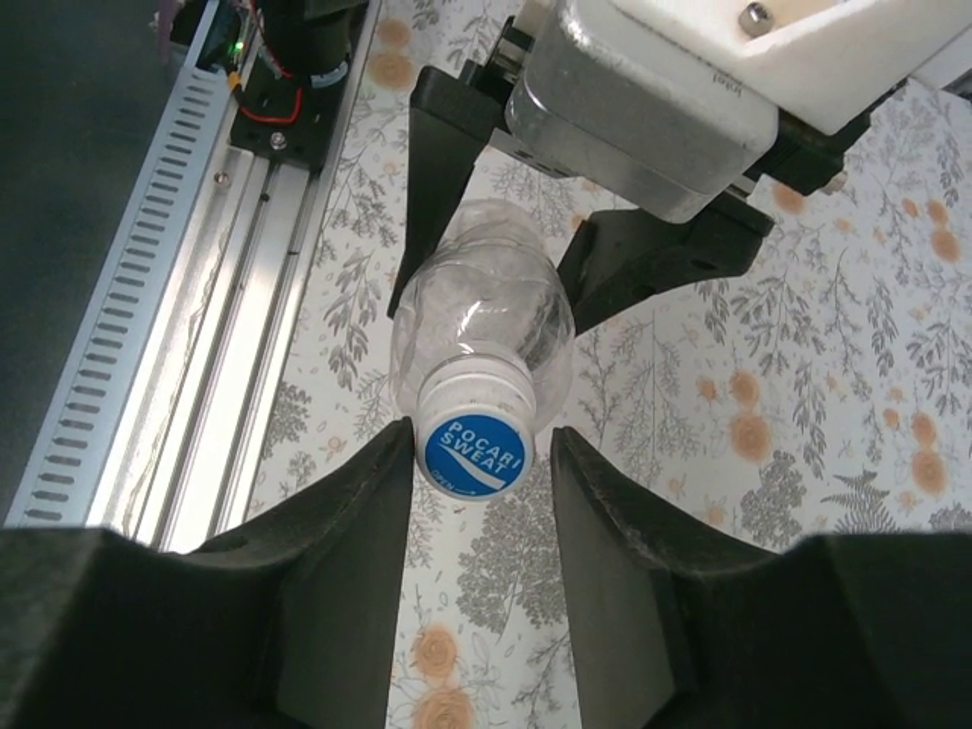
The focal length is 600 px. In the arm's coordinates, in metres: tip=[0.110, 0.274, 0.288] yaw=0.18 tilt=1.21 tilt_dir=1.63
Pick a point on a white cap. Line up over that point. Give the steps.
White cap: pixel (474, 444)
Where the gripper would land: (482, 438)
Gap right in the picture ≈ -0.005 m
Gap up in the picture ≈ -0.003 m
Picture right, in the arm's axes = (cos(yaw), sin(yaw)) = (cos(0.18), sin(0.18)) = (0.984, 0.179)
Picture up, in the arm's axes = (-sin(yaw), cos(yaw)) = (-0.179, 0.984)
Move = gap right × picture right + gap up × picture up = -0.005 × (0.984, 0.179) + (-0.003) × (-0.179, 0.984) = (-0.004, -0.004) m
Target = tip + move = (0.110, 0.274) + (-0.004, -0.004) = (0.106, 0.270) m
Distance to move = √((-0.004)² + (-0.004)²) = 0.006 m
Lined up before moving (within 0.02 m)? 0.006 < 0.02, so yes
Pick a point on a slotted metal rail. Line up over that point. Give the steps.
Slotted metal rail: pixel (169, 304)
Where the gripper would land: (482, 438)
Gap right in the picture ≈ -0.142 m
Gap up in the picture ≈ 0.136 m
Picture right, in the arm's axes = (cos(yaw), sin(yaw)) = (cos(0.18), sin(0.18)) = (0.984, 0.179)
Picture up, in the arm's axes = (-sin(yaw), cos(yaw)) = (-0.179, 0.984)
Move = gap right × picture right + gap up × picture up = -0.142 × (0.984, 0.179) + 0.136 × (-0.179, 0.984) = (-0.164, 0.108) m
Target = tip + move = (0.110, 0.274) + (-0.164, 0.108) = (-0.054, 0.382) m
Distance to move = √((-0.164)² + 0.108²) = 0.196 m
Lined up before moving (within 0.02 m)? 0.196 ≥ 0.02, so no
